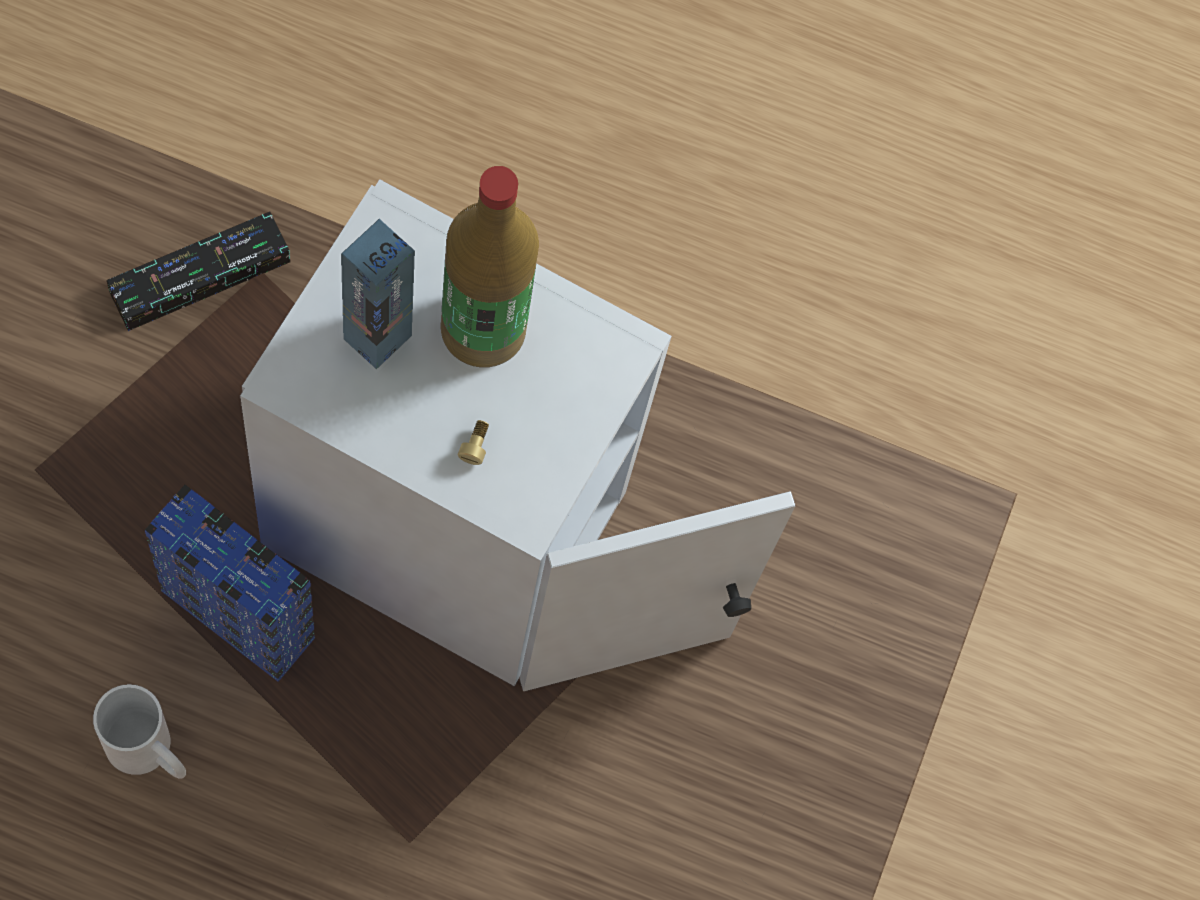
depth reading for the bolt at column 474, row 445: 2.24 m
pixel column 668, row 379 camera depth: 2.78 m
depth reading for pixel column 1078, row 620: 3.57 m
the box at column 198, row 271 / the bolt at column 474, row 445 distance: 0.62 m
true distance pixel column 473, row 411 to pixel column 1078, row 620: 1.53 m
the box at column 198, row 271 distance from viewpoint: 2.74 m
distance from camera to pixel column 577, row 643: 2.52 m
